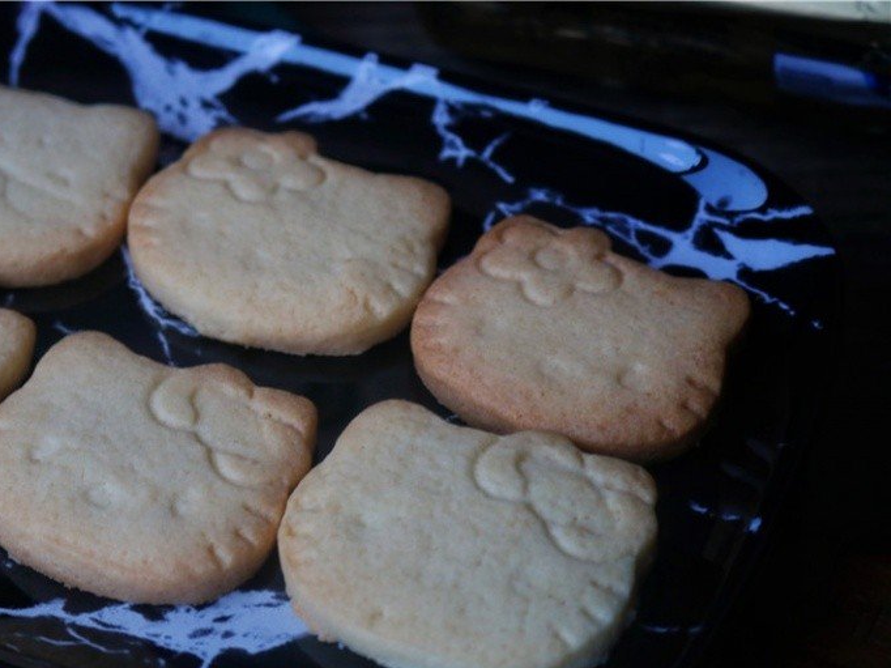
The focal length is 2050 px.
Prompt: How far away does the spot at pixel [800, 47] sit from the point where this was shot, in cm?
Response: 41.9

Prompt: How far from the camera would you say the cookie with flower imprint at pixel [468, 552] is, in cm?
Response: 33.7

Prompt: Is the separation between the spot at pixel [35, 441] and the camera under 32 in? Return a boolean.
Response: True

